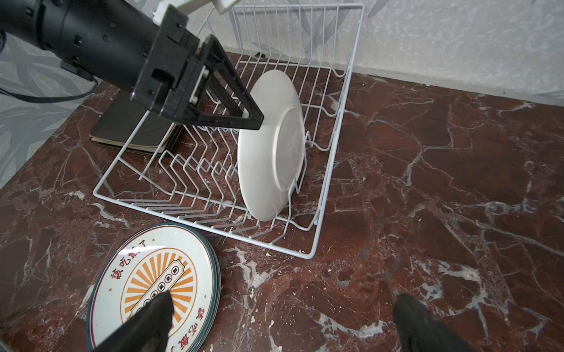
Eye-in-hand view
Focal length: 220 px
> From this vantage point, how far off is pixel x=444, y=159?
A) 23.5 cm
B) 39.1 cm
B
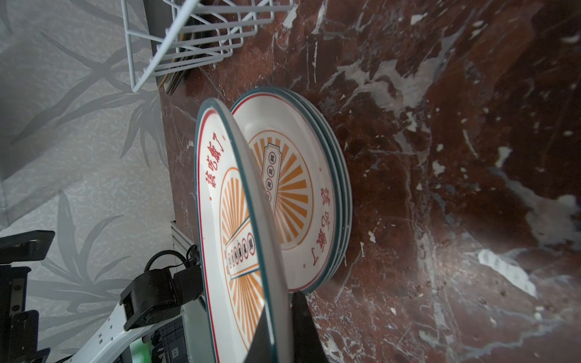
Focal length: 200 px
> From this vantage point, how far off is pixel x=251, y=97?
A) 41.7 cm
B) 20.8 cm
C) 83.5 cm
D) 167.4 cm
B
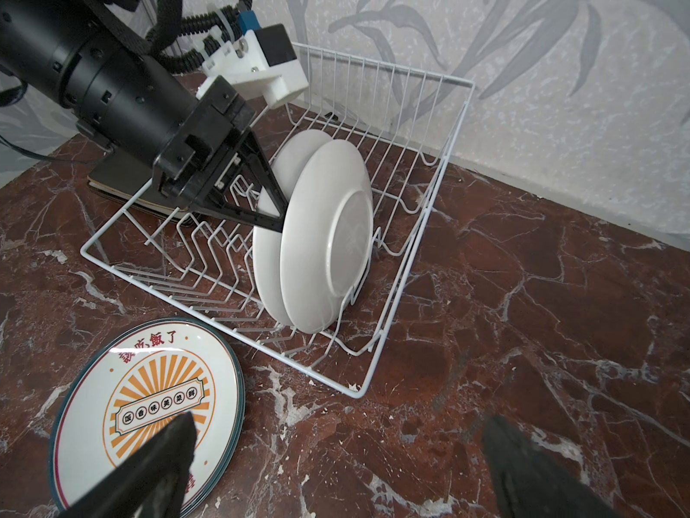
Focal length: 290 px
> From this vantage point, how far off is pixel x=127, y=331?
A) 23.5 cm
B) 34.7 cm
B
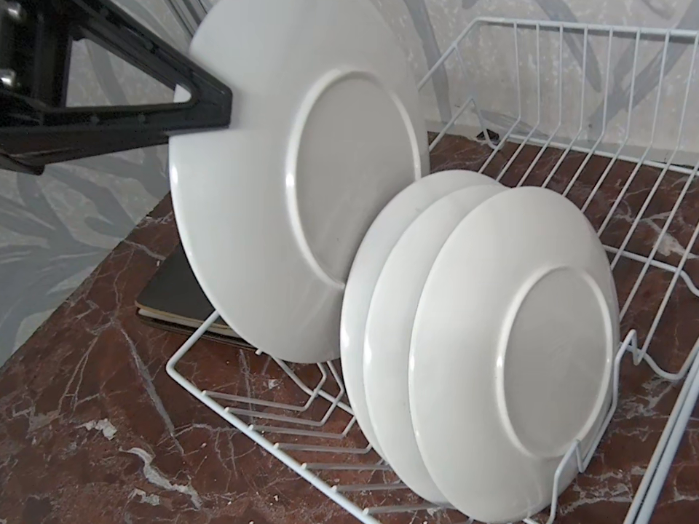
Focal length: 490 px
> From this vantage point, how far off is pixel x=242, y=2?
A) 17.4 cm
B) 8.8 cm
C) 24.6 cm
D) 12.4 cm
C
